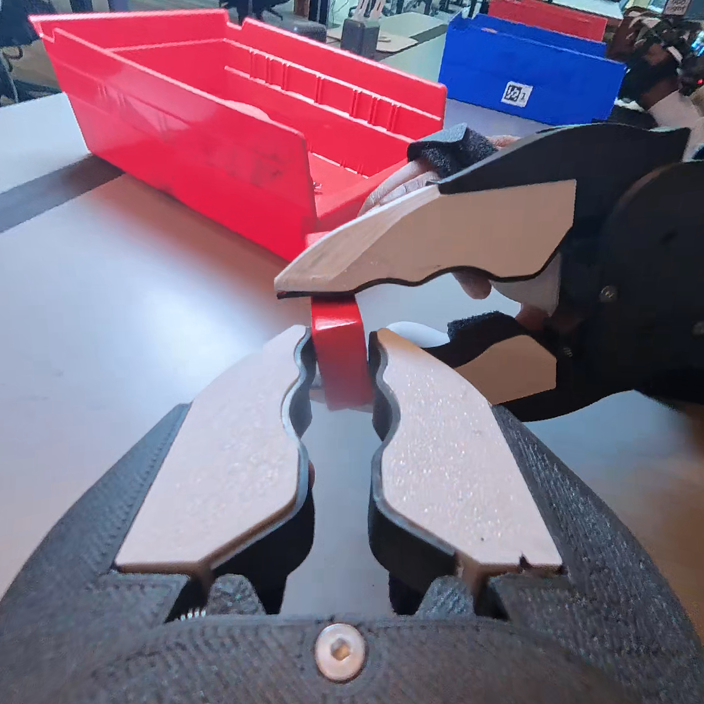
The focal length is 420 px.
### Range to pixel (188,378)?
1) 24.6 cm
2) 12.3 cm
1)

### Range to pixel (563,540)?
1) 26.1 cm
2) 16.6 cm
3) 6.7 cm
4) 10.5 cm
3)

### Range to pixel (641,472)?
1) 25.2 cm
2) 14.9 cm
1)

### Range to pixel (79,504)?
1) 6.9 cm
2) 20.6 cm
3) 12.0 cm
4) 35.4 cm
1)

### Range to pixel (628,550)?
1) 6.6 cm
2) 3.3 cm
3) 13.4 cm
1)

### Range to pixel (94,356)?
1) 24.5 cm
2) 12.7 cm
1)

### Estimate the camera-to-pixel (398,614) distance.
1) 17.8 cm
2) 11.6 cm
1)

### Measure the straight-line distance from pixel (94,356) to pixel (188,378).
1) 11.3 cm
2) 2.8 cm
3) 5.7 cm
3)

